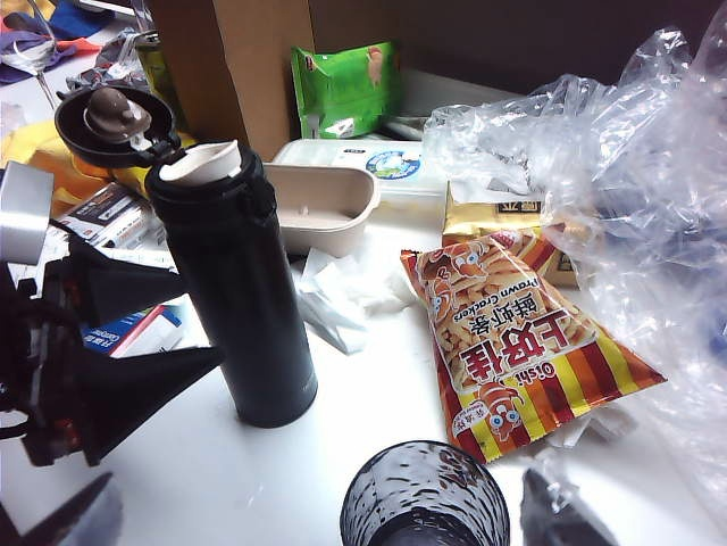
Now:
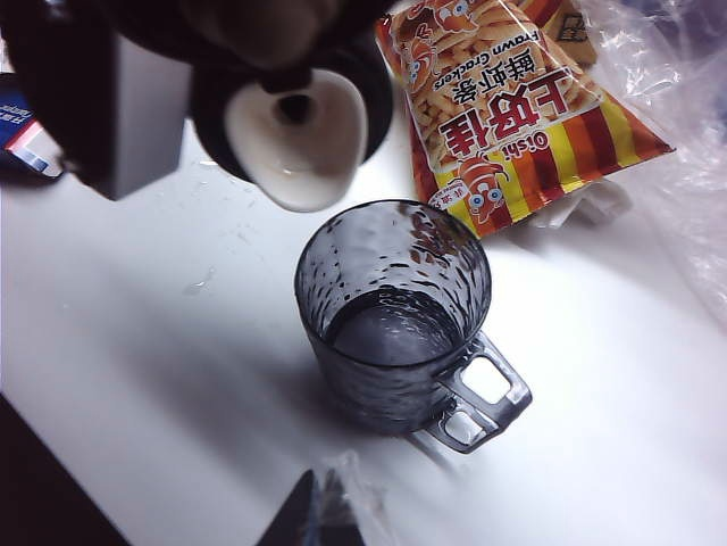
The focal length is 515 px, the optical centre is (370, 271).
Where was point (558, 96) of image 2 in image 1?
[559, 332]
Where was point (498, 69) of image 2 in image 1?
[506, 309]
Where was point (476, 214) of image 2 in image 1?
[497, 433]
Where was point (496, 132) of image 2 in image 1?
[509, 361]
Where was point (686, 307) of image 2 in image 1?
[700, 528]
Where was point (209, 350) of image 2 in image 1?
out of view
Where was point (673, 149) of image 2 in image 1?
[665, 379]
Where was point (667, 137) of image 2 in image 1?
[659, 367]
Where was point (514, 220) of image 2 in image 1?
[532, 439]
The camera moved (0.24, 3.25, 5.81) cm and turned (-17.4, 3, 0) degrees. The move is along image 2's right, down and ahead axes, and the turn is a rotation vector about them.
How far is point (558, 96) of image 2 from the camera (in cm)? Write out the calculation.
Match in image 1: (559, 332)
Lens distortion: small
With the camera's turn undone = (559, 332) rotated by (17.4, -3, 0) degrees = (531, 174)
Shift in y = 174 − 96 = 78 px
Pixels from centre = 174 − 271 = -97 px
Depth = (focal length × move down − pixels from centre × move ahead) / shift = (515 × 3.25 − (-97) × 5.81) / 78 = (1673.75 − (-563.57)) / 78 = 2237.32 / 78 = 28.7 cm
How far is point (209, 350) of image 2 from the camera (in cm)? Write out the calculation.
Match in image 1: out of view, so can't triangulate
Depth by eye ≈ 29.1 cm
